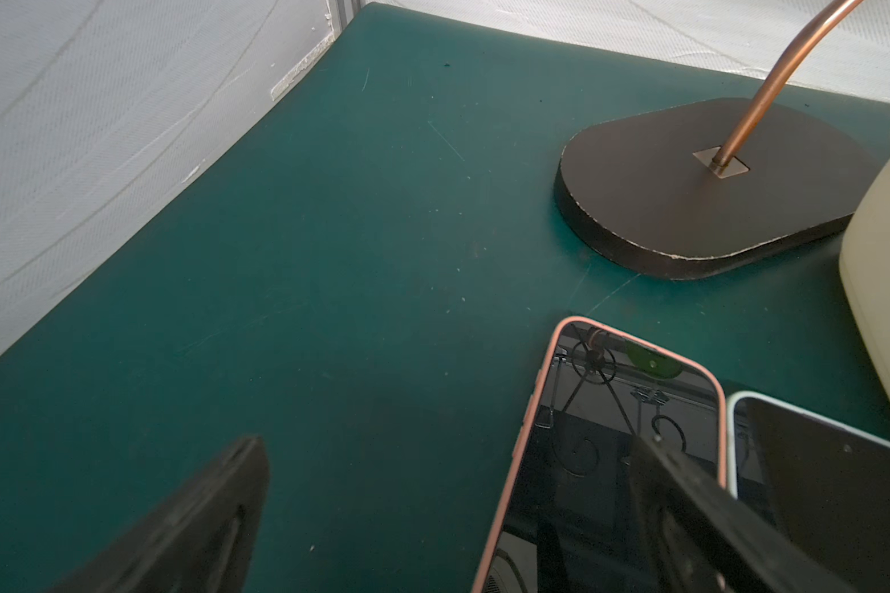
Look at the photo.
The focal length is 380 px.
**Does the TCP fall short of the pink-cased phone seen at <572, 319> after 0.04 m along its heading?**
yes

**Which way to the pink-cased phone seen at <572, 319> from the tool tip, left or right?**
right

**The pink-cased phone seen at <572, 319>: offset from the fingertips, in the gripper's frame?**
right 0.060 m; down 0.028 m; forward 0.089 m

